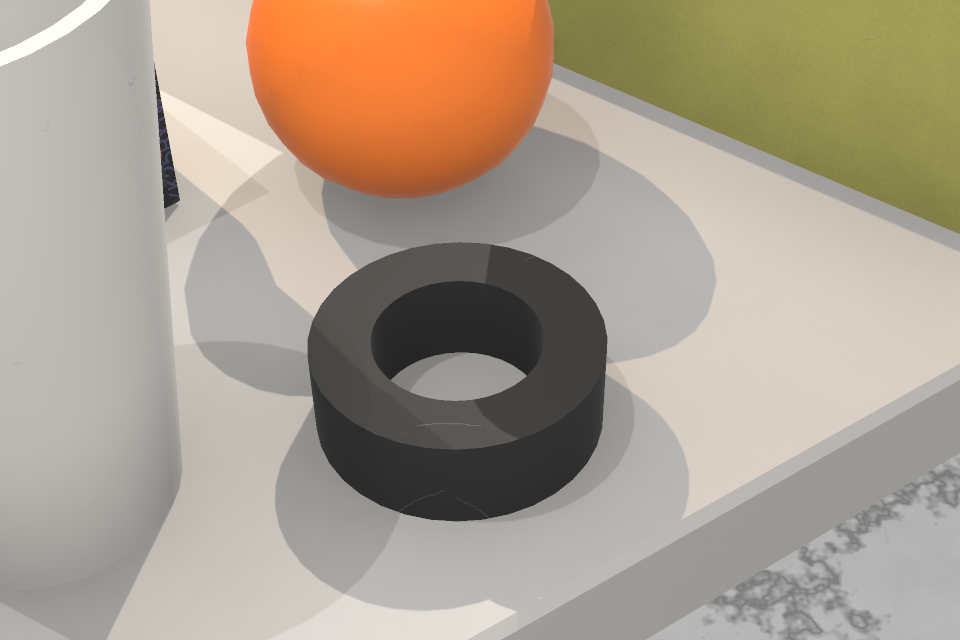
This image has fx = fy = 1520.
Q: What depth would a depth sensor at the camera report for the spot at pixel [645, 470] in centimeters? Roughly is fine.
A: 28 cm
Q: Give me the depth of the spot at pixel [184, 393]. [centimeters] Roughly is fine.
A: 30 cm
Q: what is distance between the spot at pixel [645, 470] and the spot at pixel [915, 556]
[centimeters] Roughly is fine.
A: 113 cm
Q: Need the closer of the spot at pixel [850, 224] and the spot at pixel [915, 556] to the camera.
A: the spot at pixel [850, 224]
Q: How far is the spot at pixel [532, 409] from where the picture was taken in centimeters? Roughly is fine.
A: 27 cm
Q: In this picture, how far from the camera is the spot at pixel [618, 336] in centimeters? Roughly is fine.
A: 31 cm
